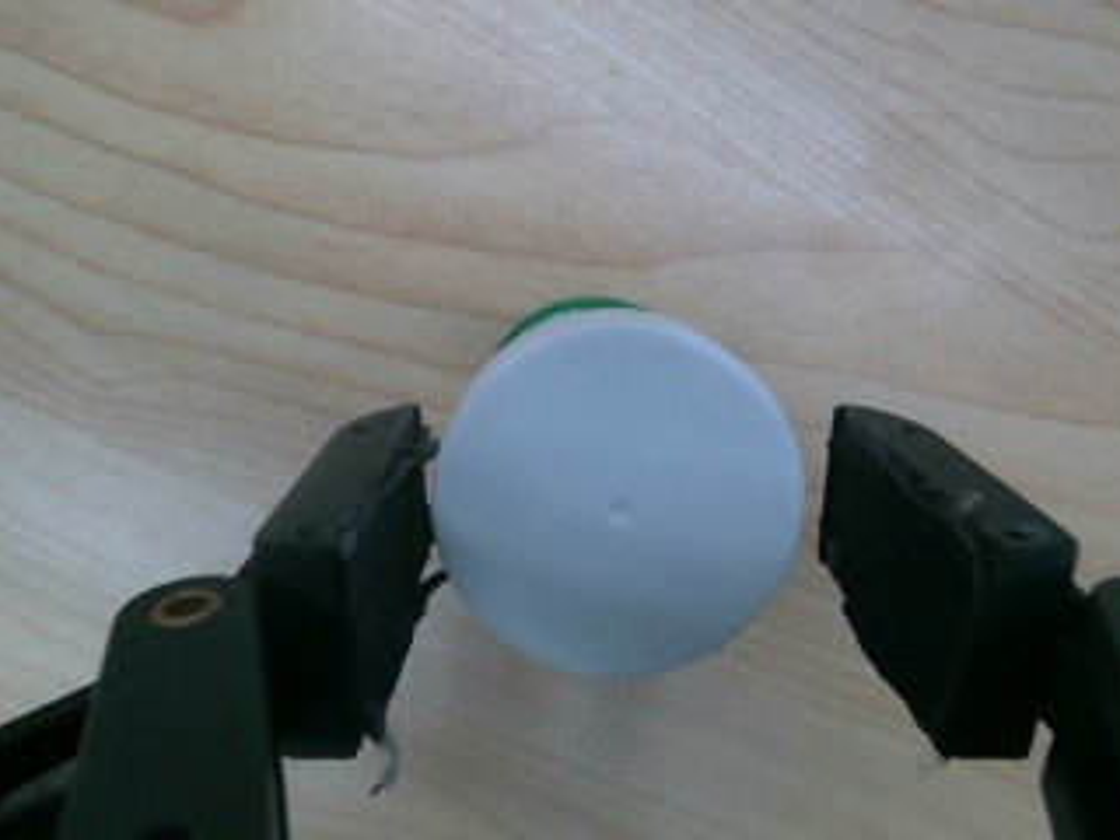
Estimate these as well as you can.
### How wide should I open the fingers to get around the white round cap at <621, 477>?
3.9 centimetres

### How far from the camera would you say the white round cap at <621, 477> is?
8.0 centimetres

